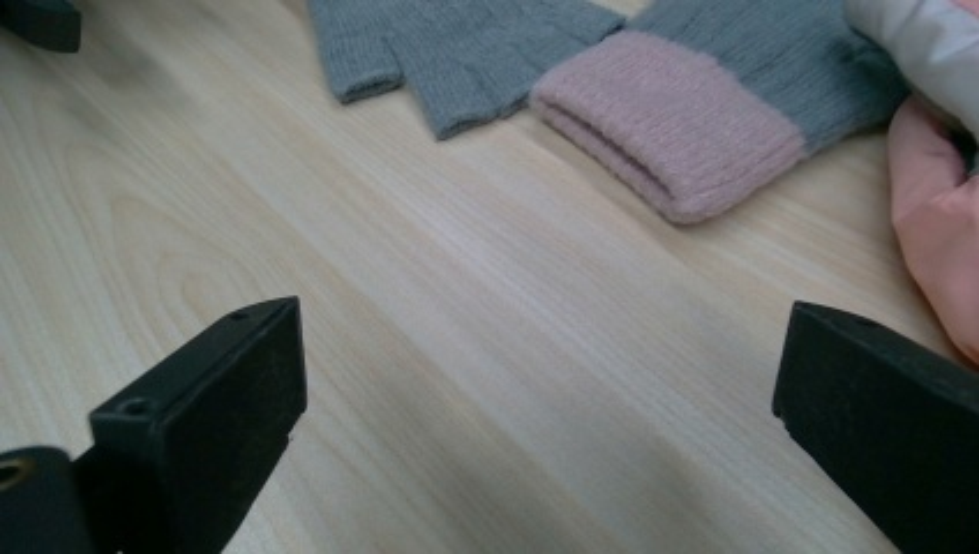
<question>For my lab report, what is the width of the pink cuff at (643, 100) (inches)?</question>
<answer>It's about 3.0 inches across.</answer>
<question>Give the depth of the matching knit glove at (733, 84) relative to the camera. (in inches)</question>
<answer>About 6.7 inches from the camera.</answer>
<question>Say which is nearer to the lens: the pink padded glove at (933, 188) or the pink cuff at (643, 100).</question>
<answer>Going with the pink padded glove.</answer>
